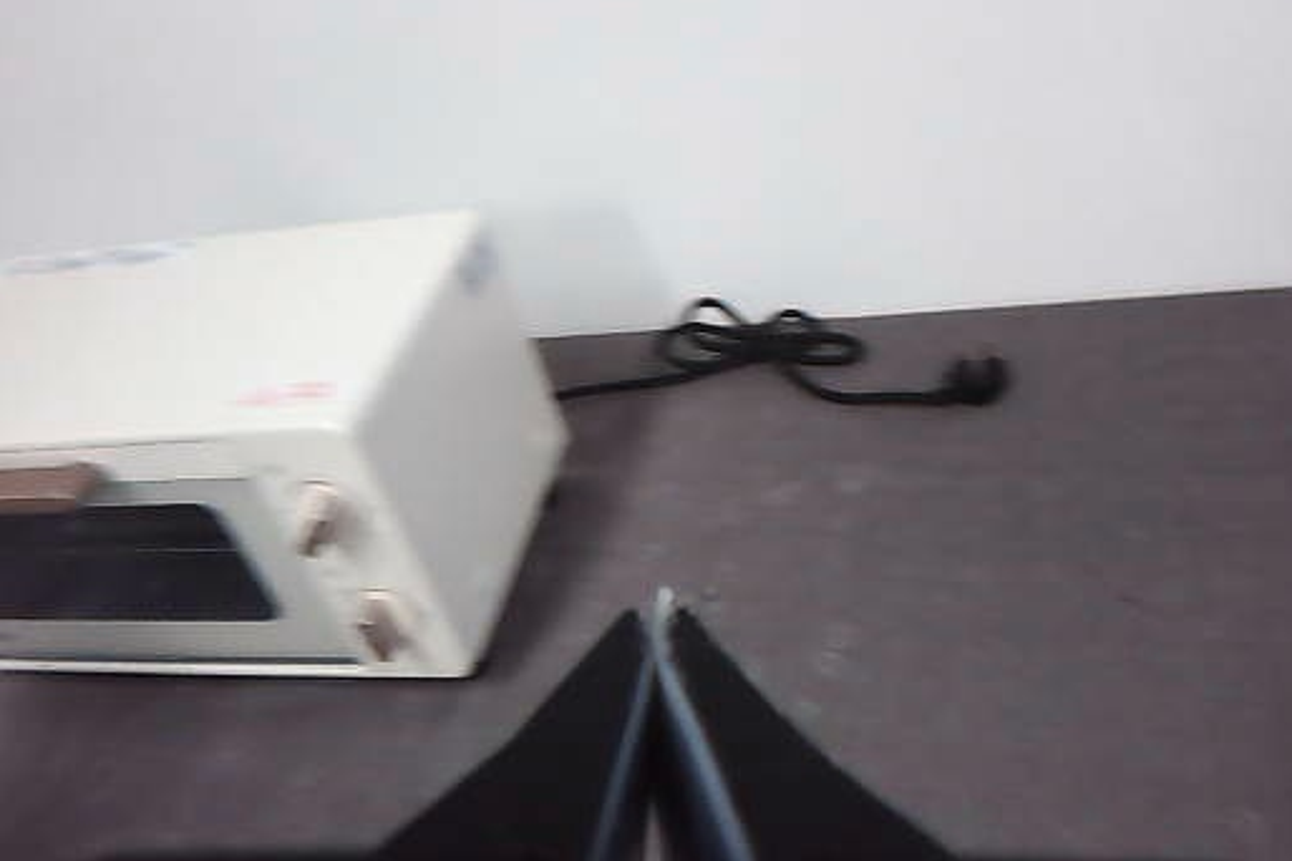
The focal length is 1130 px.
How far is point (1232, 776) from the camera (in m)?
0.507
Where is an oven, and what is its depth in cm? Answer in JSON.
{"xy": [187, 456], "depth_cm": 54.4}
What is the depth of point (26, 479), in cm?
56.6
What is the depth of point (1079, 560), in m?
0.623
